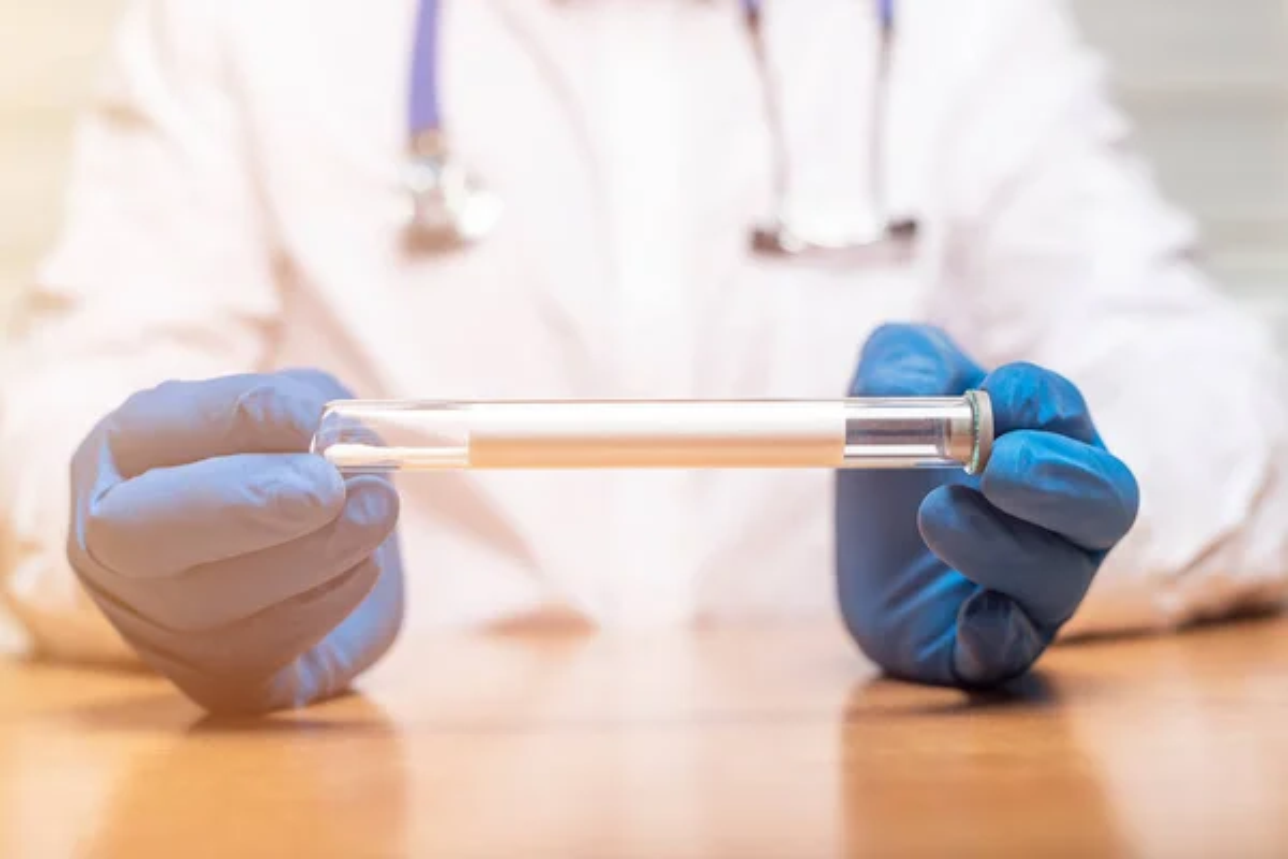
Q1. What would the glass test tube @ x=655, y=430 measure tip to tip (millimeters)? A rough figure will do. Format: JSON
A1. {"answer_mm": 172}

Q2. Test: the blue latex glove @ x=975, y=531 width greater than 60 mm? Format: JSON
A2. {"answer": true}

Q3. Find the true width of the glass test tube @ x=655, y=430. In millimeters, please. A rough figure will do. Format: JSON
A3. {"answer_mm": 15}

